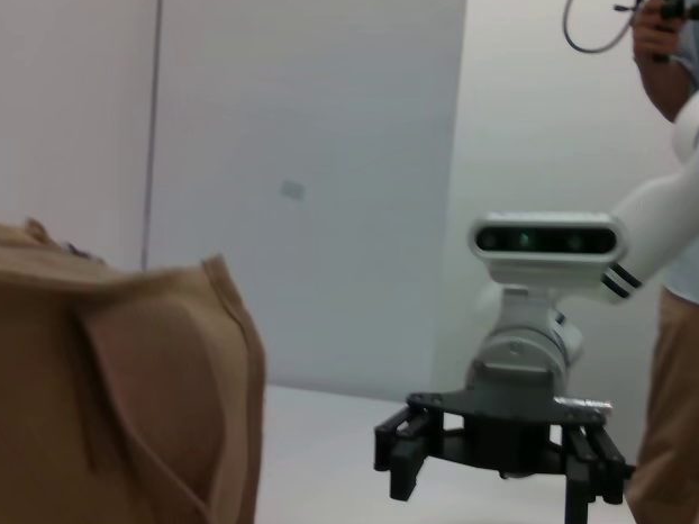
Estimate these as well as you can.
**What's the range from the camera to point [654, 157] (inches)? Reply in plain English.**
The camera is 74.5 in from point [654, 157].

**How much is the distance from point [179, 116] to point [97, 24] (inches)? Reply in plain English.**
It comes to 6.0 in.

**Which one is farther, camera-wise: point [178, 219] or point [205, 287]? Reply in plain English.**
Point [178, 219].

